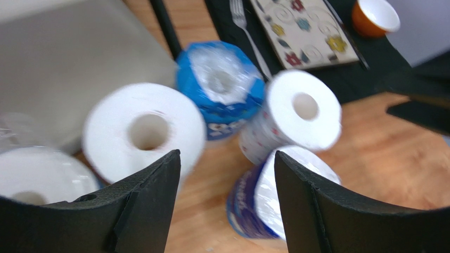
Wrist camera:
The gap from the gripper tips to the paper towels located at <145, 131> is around 10.8 cm.
